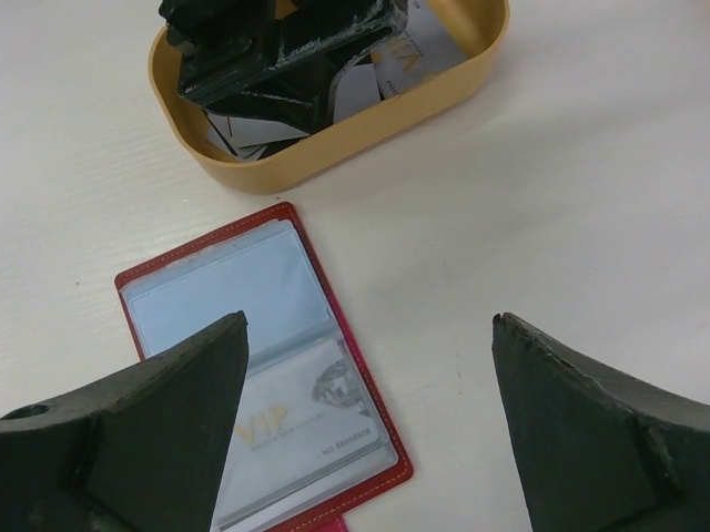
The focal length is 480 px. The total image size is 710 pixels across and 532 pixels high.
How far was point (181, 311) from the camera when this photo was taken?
9.90 inches

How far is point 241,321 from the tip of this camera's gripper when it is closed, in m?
0.038

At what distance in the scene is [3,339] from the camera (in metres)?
0.258

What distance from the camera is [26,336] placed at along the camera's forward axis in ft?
0.845

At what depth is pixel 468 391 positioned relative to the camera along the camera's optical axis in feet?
0.800

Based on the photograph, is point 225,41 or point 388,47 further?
point 388,47

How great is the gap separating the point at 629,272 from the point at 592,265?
20 millimetres

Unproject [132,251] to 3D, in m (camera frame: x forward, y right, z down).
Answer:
(0.268, -0.122, -0.008)

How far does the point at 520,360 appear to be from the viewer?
119 mm

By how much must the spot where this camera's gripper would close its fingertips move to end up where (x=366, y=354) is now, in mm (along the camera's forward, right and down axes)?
(101, 2, 29)

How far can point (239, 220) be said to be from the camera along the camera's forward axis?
0.886 feet

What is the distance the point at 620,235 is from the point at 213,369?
238mm

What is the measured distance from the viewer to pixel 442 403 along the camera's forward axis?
0.243 metres

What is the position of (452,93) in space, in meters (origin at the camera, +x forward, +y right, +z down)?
(0.268, 0.055, -0.097)

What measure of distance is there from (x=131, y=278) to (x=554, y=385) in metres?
0.232

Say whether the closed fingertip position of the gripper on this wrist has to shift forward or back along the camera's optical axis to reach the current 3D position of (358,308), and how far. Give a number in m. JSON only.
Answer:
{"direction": "forward", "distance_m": 0.107}

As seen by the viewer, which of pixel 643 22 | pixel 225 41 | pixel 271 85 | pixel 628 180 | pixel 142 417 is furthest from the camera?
pixel 643 22

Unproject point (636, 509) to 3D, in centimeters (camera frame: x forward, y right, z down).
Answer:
(6.6, 4.0, 3.5)

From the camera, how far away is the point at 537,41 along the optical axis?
0.295 metres

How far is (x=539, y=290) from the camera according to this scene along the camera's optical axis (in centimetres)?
25.6

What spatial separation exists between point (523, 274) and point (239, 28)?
182 millimetres

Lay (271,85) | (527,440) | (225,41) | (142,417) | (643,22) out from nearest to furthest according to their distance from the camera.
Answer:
(142,417), (527,440), (225,41), (271,85), (643,22)

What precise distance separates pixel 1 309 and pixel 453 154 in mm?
262

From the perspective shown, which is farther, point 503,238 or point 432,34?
point 432,34

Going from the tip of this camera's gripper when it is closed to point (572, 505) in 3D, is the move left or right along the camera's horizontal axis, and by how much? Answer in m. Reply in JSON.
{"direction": "right", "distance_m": 0.037}

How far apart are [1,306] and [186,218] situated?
0.107 metres

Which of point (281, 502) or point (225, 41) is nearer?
point (225, 41)
